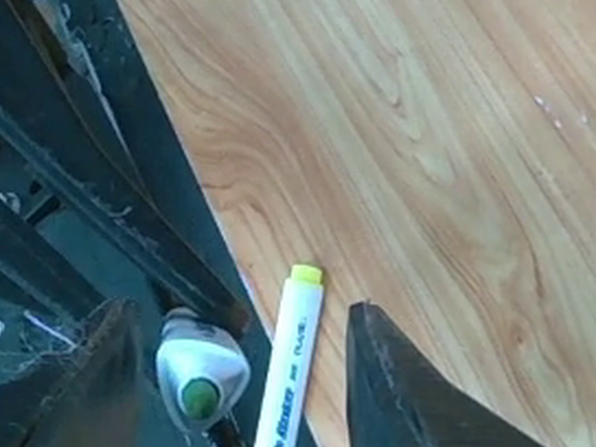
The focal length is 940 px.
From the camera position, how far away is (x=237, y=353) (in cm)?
16.3

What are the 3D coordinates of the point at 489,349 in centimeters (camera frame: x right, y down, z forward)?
(5.5, 3.6, 27.6)

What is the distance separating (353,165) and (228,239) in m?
0.056

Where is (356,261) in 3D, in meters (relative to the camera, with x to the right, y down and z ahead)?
(0.019, 0.012, 0.308)

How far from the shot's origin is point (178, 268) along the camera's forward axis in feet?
0.548

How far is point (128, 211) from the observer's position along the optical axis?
6.43 inches

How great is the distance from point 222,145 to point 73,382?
0.250m

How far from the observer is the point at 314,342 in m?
0.310

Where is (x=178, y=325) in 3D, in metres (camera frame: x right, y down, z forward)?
(-0.021, 0.018, 0.168)

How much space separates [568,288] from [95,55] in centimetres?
24.2

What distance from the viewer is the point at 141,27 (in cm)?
39.6

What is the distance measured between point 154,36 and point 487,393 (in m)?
0.206

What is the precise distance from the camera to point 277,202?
1.089ft

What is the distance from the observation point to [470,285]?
283 millimetres

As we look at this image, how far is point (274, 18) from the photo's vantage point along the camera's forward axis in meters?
0.353

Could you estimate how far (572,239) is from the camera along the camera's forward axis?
0.269m

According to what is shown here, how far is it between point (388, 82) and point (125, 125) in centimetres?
12.8
